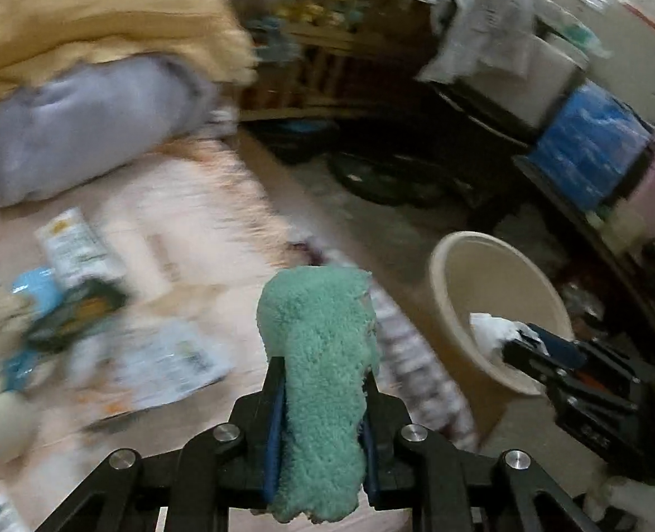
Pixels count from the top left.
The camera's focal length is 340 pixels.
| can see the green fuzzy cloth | yes |
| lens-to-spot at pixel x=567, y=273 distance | 101.4 cm |
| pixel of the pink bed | x=188, y=235 |
